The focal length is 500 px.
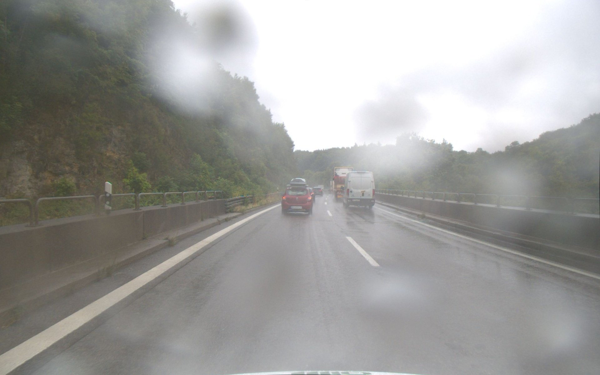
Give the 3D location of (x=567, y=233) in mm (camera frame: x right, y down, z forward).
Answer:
(6853, 1224, 13161)

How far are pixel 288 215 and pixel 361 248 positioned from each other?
14.0 meters

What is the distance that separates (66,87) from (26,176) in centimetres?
502

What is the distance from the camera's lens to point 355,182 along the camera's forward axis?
34286mm

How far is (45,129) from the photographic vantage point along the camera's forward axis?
26128 millimetres

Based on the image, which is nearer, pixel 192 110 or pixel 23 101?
pixel 23 101

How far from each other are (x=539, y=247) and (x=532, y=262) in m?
3.11

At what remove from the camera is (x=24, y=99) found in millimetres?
25481

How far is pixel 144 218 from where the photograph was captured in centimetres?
1263

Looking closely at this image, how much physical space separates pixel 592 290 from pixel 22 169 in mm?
24515

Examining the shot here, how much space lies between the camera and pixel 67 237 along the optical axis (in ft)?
27.6

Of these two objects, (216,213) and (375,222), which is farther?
(375,222)

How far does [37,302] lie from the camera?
6.08m

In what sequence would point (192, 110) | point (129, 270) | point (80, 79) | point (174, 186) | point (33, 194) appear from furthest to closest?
point (192, 110) > point (174, 186) > point (80, 79) > point (33, 194) > point (129, 270)

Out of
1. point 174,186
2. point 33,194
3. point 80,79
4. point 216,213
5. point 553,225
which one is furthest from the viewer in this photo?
point 174,186

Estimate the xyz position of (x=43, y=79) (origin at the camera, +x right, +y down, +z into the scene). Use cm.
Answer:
(-1262, -484, 2439)

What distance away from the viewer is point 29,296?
6094 mm

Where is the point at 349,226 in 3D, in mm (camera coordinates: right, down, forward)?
(3031, 2714, 34279)

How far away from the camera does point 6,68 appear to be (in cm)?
2511

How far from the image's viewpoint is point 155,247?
11.2 metres

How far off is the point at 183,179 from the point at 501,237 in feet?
75.1

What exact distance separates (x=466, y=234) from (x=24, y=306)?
1388cm
